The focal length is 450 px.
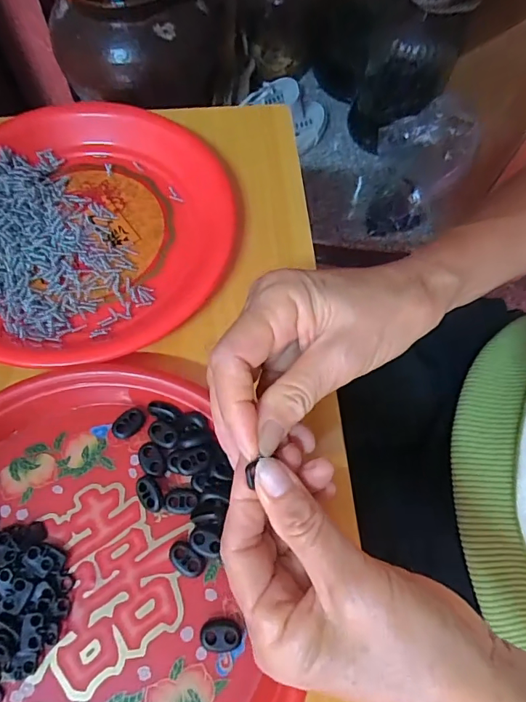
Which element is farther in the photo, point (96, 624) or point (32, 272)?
point (32, 272)

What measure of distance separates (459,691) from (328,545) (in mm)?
61

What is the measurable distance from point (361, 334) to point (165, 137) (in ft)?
0.86

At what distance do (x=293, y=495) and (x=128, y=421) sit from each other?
13.3cm

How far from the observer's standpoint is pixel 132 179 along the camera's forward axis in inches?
14.42

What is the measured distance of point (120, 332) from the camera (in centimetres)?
30.3

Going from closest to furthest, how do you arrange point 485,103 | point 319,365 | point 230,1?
point 319,365, point 485,103, point 230,1

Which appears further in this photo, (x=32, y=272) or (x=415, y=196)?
(x=415, y=196)

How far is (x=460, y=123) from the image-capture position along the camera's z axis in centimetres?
79.6

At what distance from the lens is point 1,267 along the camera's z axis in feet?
1.02

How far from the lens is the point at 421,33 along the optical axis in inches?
30.51

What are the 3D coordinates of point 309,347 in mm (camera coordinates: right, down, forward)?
(21, -1, 212)

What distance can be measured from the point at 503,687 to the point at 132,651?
0.18 m

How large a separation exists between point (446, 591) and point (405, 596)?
4.2 centimetres

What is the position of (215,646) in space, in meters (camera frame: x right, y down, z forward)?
(-0.026, 0.156, 0.233)

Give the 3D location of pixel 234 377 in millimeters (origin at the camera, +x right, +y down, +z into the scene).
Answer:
(-13, 12, 193)

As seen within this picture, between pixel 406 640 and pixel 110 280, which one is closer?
pixel 406 640

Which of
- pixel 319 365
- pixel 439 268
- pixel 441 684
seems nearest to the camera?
pixel 441 684

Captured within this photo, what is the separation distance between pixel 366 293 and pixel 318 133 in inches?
34.90

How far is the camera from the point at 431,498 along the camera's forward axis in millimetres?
365

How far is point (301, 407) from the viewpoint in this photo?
204 millimetres

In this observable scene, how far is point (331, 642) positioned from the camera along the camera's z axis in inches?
6.70

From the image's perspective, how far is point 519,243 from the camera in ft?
0.91
